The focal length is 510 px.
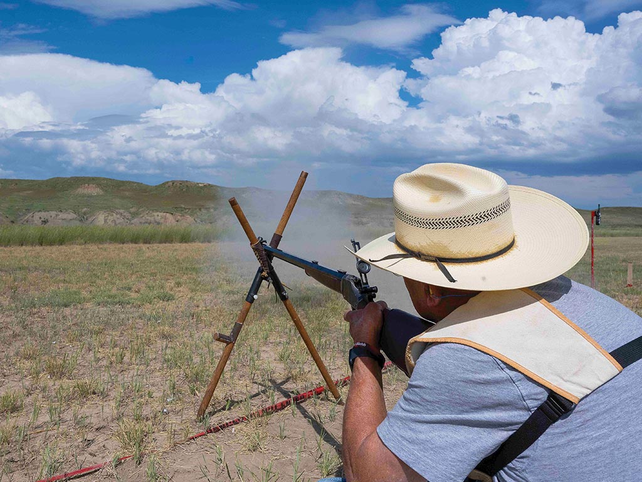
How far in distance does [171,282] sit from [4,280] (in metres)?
3.40

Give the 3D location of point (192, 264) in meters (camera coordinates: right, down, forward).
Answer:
(-3.68, 0.67, 14.68)

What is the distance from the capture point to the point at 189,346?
20.0 ft

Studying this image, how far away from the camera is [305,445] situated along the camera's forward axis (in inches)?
149

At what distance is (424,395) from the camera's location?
60.1 inches

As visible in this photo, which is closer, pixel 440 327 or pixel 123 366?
pixel 440 327

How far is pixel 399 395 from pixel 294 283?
18.3ft

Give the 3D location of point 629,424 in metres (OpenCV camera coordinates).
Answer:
(0.88, 0.53, 1.47)

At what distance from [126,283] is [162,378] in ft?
21.1

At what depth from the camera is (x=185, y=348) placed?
5871 millimetres

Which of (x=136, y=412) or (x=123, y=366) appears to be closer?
(x=136, y=412)

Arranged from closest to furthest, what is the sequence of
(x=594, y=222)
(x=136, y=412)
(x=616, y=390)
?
(x=616, y=390) → (x=136, y=412) → (x=594, y=222)

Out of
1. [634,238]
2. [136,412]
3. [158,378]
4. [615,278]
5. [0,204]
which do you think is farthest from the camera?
[0,204]

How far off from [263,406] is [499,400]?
3.31 metres

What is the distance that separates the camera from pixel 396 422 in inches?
62.1

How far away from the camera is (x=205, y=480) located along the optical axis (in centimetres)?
329

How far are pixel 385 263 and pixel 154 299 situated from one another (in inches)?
317

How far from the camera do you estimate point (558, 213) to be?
6.73 ft

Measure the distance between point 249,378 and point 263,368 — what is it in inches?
11.3

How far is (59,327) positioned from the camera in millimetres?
6953

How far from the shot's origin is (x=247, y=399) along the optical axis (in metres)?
4.20

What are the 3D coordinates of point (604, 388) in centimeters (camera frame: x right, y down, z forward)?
(81, 42, 148)

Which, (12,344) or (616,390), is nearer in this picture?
(616,390)
